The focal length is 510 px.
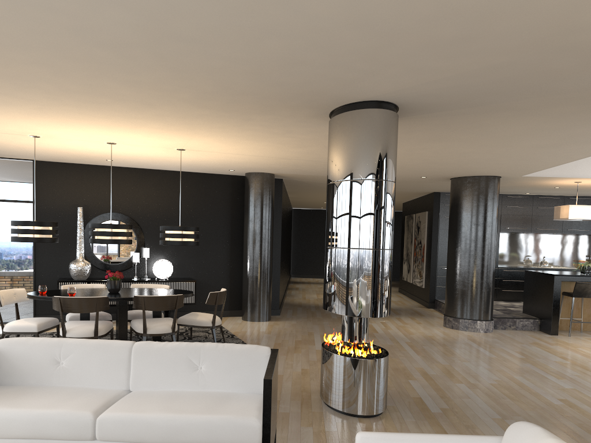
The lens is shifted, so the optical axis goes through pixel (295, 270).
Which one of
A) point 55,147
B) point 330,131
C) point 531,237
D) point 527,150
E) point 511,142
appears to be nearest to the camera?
point 330,131

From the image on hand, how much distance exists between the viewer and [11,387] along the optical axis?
346 cm

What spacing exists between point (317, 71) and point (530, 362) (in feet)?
16.7

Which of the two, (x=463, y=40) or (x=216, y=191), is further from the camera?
(x=216, y=191)

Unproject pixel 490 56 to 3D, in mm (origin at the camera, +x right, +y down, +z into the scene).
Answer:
(1223, -1344, 3198)

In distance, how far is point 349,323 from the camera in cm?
472

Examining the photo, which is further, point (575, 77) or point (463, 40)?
point (575, 77)

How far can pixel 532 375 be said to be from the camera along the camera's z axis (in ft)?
20.0

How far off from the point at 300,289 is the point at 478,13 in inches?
522

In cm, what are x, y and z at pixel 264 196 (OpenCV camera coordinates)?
(-57, -134, 927)

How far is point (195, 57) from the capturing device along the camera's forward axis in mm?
3383

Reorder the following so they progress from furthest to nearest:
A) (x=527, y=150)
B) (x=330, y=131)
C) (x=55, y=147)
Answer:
(x=55, y=147)
(x=527, y=150)
(x=330, y=131)

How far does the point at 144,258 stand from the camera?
9.25m

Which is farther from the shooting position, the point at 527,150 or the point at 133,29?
the point at 527,150

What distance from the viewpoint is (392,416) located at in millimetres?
4535

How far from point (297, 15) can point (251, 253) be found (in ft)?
22.2

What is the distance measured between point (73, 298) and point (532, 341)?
691cm

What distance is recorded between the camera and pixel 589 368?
6561mm

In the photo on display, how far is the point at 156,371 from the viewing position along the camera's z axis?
138 inches

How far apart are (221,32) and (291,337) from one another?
5.68 metres

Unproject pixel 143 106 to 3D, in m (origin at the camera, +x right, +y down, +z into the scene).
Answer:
(-1.41, -1.51, 4.71)

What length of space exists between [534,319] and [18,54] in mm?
8888

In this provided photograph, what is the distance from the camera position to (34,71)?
12.4ft
